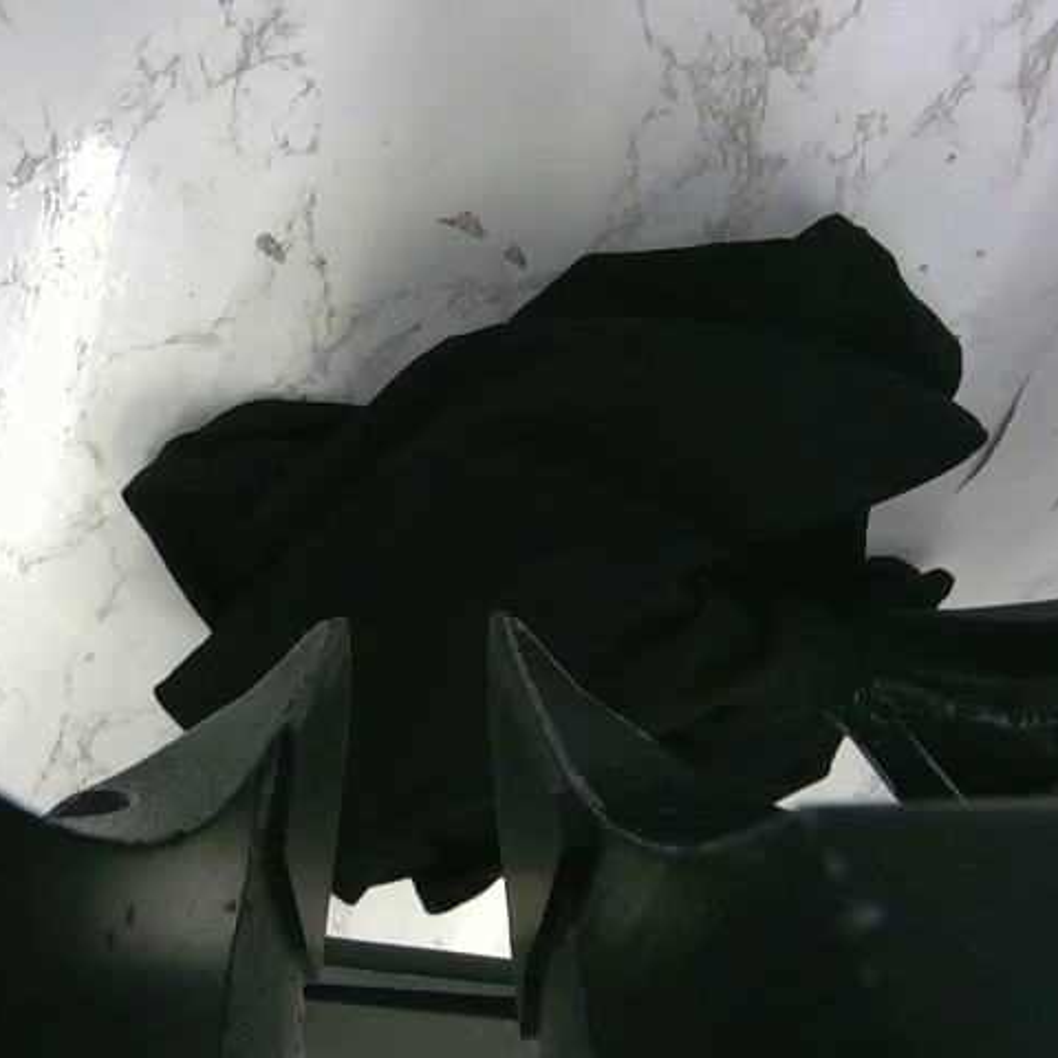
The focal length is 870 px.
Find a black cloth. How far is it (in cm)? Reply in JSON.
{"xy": [644, 463], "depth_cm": 25.8}
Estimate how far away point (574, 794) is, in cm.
7.8
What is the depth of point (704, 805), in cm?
7.4
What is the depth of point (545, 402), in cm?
25.9
